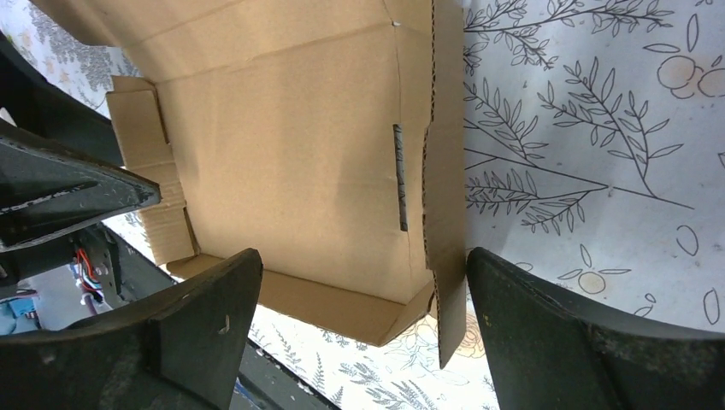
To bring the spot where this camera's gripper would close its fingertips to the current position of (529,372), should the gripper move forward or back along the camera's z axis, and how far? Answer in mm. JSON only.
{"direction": "back", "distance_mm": 57}

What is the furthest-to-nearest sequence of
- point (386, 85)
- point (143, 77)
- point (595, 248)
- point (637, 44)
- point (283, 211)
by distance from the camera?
1. point (143, 77)
2. point (283, 211)
3. point (386, 85)
4. point (595, 248)
5. point (637, 44)

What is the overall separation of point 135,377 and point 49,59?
42.3cm

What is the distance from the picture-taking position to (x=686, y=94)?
0.11m

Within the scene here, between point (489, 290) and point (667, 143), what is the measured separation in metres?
0.07

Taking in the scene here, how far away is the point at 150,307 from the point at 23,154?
0.572ft

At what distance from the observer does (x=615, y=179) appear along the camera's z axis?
128mm

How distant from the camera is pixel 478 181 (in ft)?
0.51

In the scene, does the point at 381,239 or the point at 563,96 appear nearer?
the point at 563,96

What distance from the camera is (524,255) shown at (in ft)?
0.51

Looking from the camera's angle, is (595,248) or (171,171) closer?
(595,248)

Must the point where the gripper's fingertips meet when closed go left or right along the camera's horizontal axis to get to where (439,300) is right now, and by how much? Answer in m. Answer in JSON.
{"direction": "right", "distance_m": 0.028}

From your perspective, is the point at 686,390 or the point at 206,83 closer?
the point at 686,390

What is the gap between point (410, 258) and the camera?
0.587 ft

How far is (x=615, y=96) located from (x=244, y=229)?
211mm

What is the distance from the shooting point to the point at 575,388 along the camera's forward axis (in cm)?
7.2

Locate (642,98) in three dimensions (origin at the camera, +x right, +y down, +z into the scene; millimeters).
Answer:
(89, -36, 117)

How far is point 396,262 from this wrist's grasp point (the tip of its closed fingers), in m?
0.04

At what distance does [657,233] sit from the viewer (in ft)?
0.41

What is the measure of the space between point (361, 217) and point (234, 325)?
0.09 m

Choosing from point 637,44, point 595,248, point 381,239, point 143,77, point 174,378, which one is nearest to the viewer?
point 174,378

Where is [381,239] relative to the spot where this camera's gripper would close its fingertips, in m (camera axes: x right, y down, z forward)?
(0.009, -0.003, 0.036)

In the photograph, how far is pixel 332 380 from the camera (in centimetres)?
25.4

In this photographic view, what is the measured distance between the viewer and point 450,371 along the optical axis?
19.4 cm

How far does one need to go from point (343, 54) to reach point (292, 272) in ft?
0.43

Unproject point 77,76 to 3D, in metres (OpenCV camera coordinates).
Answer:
(-0.261, -0.120, 0.330)

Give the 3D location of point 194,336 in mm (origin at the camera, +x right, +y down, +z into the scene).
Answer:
(-43, 32, 91)
